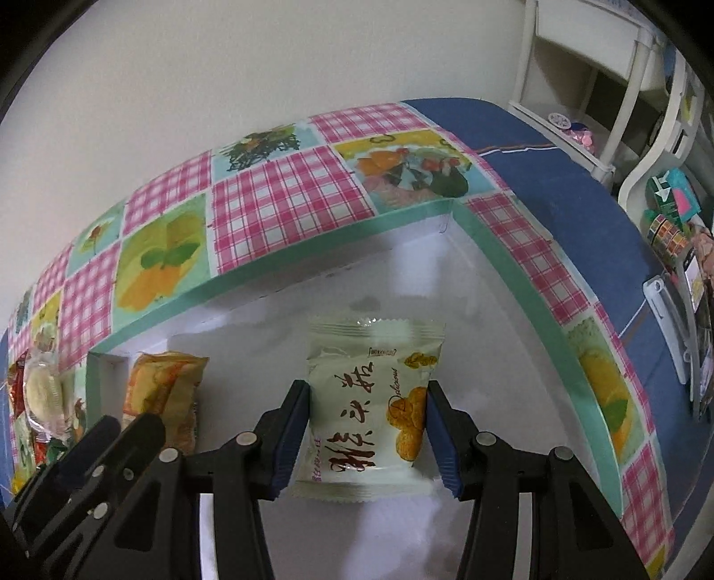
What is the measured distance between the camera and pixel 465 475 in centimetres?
6.7

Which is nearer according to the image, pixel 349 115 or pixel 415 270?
pixel 415 270

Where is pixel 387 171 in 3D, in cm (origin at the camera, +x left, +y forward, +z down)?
(-2.1, 21.3, -12.2)

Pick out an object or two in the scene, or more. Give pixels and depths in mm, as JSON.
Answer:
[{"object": "orange packet", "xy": [164, 383], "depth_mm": 109}, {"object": "blue cloth", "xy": [557, 188], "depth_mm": 216}]

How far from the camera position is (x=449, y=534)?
0.10 metres

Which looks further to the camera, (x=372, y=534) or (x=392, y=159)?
(x=392, y=159)

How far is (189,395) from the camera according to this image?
116mm

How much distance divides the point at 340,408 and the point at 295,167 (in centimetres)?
21.2

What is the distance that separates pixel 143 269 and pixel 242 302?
125 mm

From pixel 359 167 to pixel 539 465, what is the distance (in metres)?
0.24

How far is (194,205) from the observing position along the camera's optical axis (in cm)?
21.0

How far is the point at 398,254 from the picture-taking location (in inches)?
6.91

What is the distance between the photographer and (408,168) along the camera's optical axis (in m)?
0.21

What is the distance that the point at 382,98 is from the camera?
0.948 ft

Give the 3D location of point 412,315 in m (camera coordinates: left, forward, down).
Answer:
(-0.029, 0.157, 0.001)

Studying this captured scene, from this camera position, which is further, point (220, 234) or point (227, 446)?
point (220, 234)

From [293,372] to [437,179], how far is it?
191mm

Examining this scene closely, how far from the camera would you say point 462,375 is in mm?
140
